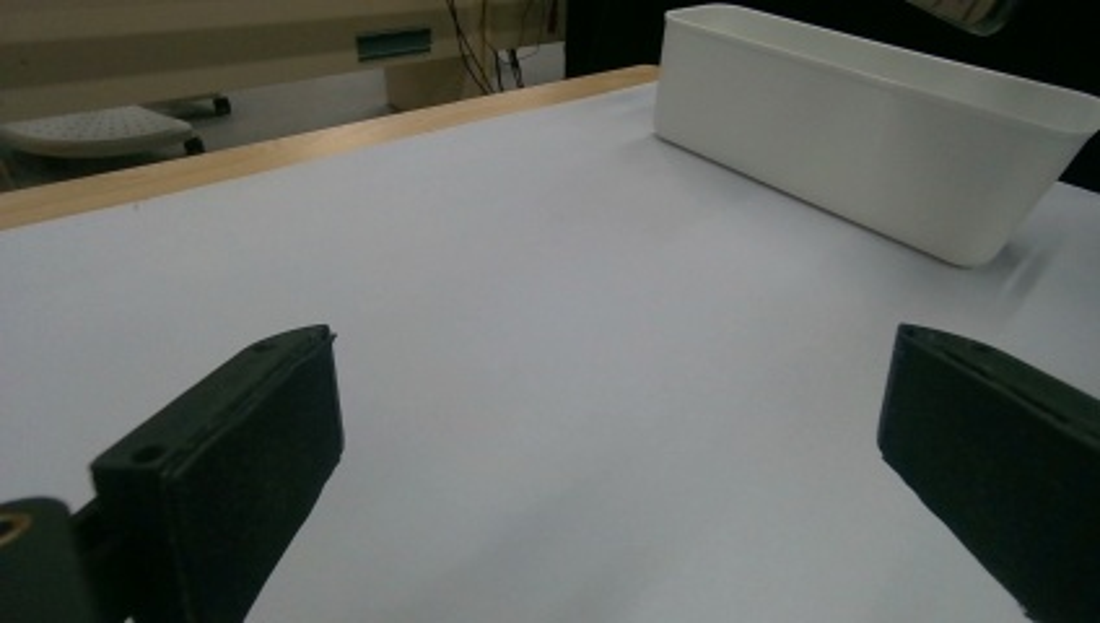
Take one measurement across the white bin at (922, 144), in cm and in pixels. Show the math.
True size: about 25.7 cm
Edge pixels: (660, 88), (1049, 186)
Apparent size = sqrt((1049 - 660)^2 + (186 - 88)^2) = 401 px
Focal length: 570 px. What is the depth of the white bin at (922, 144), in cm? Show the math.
Distance from the camera = focal length * true size / apparent size = 570 * 25.7 / 401 = 36.5 cm
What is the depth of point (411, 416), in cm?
23.0
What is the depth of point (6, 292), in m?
0.270
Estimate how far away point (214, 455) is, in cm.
6.1
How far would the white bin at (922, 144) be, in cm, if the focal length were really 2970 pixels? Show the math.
Distance from the camera = focal length * true size / apparent size = 2970 * 25.7 / 401 = 190.3 cm
